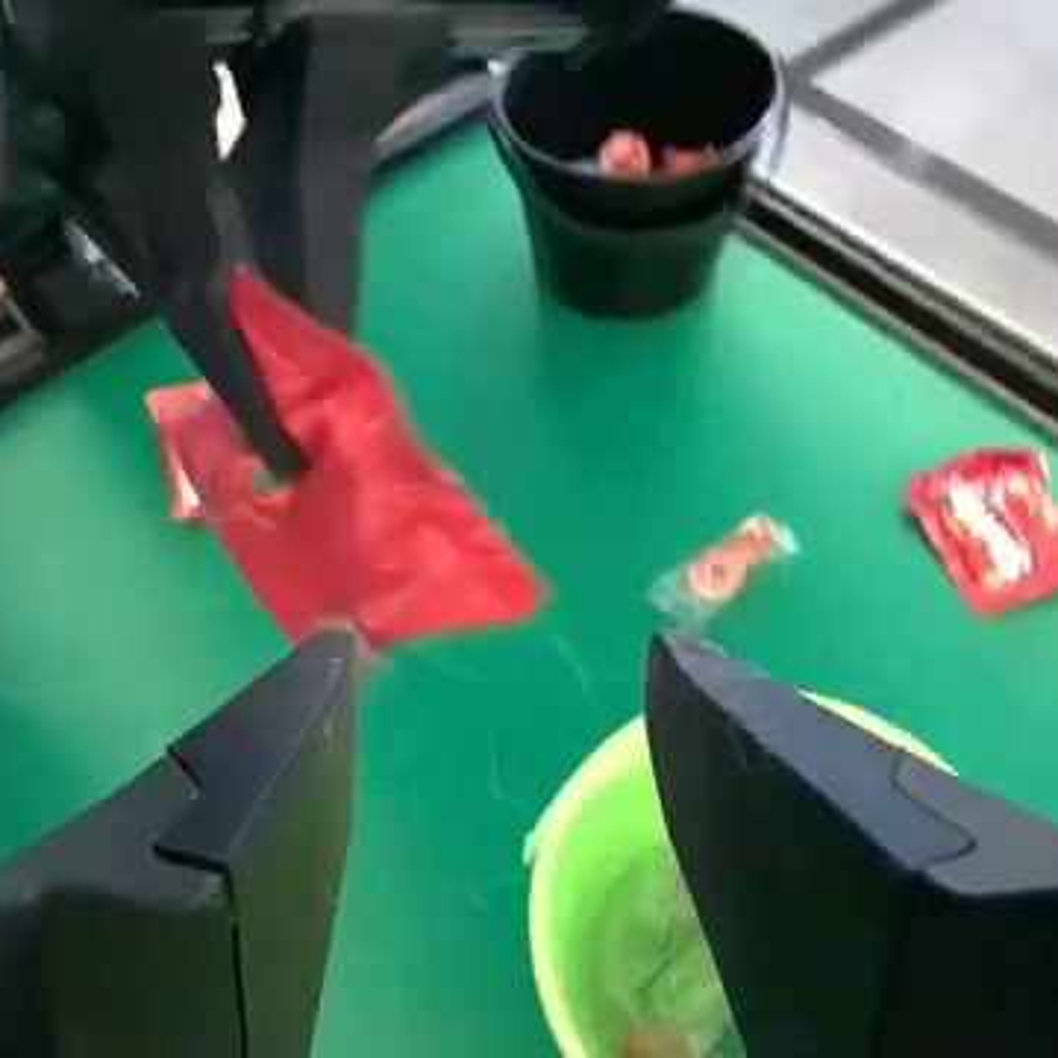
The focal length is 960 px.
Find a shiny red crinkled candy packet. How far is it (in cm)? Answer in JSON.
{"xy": [1018, 548], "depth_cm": 44.5}
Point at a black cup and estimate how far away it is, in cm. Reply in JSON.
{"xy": [686, 86], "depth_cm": 54.5}
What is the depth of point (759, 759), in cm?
7.7
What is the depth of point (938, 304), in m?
0.524
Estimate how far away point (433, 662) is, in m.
0.460
